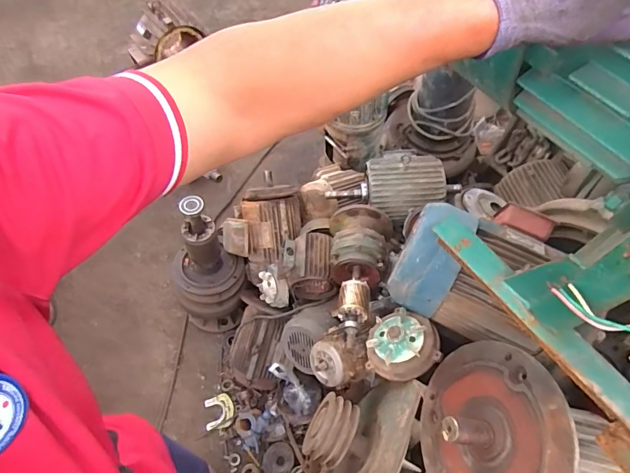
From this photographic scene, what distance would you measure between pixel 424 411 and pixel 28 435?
712 millimetres

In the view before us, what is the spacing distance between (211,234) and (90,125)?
95.0 centimetres

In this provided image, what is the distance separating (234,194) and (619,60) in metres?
1.62

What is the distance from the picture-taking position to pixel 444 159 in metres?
1.64

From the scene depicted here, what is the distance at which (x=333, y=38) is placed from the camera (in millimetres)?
300

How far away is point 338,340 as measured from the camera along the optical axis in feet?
3.18

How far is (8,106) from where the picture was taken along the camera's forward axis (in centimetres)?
23.6

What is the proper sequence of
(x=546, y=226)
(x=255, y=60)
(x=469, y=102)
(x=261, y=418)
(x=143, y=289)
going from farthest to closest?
1. (x=143, y=289)
2. (x=469, y=102)
3. (x=261, y=418)
4. (x=546, y=226)
5. (x=255, y=60)

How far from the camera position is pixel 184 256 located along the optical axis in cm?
133.6

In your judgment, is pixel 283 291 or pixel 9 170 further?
pixel 283 291

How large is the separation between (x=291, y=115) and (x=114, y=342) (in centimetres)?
148.0

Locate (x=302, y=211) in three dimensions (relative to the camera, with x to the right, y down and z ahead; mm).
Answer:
(-42, -80, 1332)

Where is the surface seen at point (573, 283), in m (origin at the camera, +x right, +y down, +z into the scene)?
(0.273, 0.050, 0.439)

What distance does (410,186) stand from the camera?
117.9 cm

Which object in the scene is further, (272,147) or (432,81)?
(272,147)

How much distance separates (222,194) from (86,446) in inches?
63.50

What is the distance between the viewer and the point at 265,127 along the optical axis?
332 mm

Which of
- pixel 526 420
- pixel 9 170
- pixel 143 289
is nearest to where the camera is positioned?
pixel 9 170

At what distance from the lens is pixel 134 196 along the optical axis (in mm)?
267

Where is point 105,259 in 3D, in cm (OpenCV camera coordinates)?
(-87.8, 9.8, 174.3)

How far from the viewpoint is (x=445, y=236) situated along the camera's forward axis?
601mm

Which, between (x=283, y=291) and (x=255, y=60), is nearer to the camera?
(x=255, y=60)

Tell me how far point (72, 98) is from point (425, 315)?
0.82m
